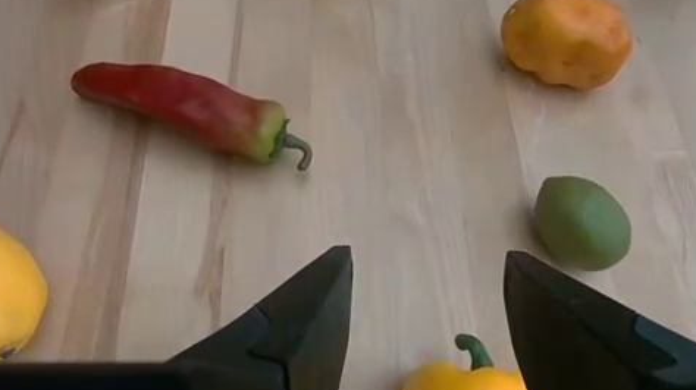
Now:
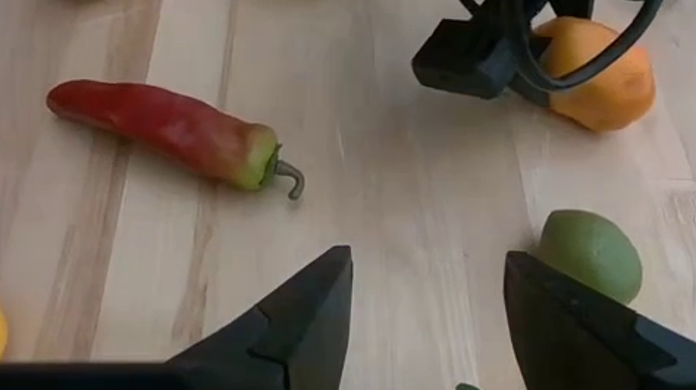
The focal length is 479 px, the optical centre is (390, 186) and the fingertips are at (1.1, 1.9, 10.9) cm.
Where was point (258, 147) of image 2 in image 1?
[268, 122]
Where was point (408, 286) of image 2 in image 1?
[411, 249]
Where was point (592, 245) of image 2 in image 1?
[584, 210]
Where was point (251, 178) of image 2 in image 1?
[262, 151]
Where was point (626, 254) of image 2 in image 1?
[616, 218]
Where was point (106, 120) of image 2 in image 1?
[126, 100]
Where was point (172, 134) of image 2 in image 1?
[188, 111]
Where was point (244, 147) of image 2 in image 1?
[255, 122]
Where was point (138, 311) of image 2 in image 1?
[162, 274]
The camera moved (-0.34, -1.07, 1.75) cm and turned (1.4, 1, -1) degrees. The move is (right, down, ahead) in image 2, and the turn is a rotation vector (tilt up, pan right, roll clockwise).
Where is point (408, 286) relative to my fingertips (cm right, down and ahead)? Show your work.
In image 1: (411, 249)
Lens distortion: small
Without the rotation = (411, 249) rotated by (-1.4, -1, 1) degrees = (401, 261)
Parallax in y = 261 - 286 = -25 px
Pixels from centre = 261 - 186 = 75 px
Depth = (focal length × move down - pixels from centre × move ahead) / parallax = (479 × (-1.07) - 75 × 1.75) / (-25) = (-512.53 - 131.25) / (-25) = -643.78 / (-25) = 25.8 cm
Right of the camera = (x - centre x) × depth / focal length = (408 - 390) × 25.8 / 479 = 1.0 cm
Down from the camera = (y - centre y) × depth / focal length = (286 - 186) × 25.8 / 479 = 5.4 cm
From the fingertips = (right, down, depth) - fingertips = (1.0, 5.4, 25.8) - (1.1, 1.9, 10.9) = (-0.1, 3.5, 14.9) cm
Between the fingers? no
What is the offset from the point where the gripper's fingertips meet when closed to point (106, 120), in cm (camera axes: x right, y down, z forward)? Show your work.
In image 1: (126, 100)
Lens distortion: small, but there's too little parallax to triangulate reliably
Depth by eye ≈ 23.9 cm
Right of the camera = (x - centre x) × depth / focal length = (106 - 390) × 23.9 / 479 = -14.2 cm
Down from the camera = (y - centre y) × depth / focal length = (120 - 186) × 23.9 / 479 = -3.3 cm
From the fingertips = (right, down, depth) - fingertips = (-14.2, -3.3, 23.9) - (1.1, 1.9, 10.9) = (-15.3, -5.2, 13.0) cm
Between the fingers? no
